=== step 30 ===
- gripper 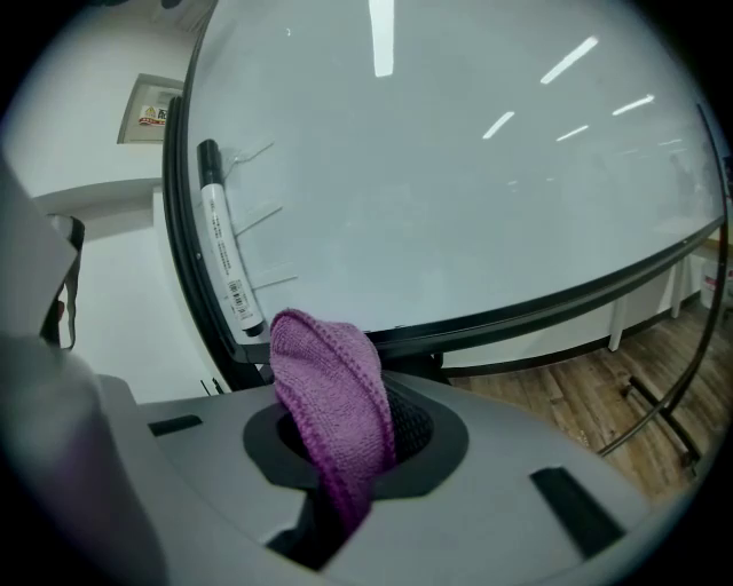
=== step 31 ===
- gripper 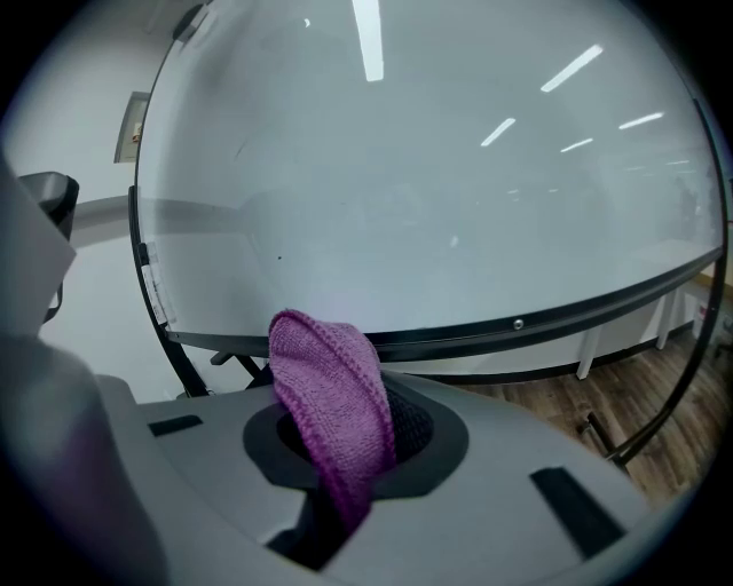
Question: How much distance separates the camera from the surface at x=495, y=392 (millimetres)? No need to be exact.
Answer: The depth of the surface at x=495, y=392 is 716 millimetres.

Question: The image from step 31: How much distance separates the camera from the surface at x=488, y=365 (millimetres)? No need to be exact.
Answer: The z-distance from the camera to the surface at x=488, y=365 is 764 millimetres.

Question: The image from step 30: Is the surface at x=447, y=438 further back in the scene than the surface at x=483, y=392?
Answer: no

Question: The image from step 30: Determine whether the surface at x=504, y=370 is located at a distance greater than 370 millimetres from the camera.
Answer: yes

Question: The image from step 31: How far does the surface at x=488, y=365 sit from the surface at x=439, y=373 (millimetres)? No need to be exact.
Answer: Measured point to point, the surface at x=439, y=373 and the surface at x=488, y=365 are 279 millimetres apart.

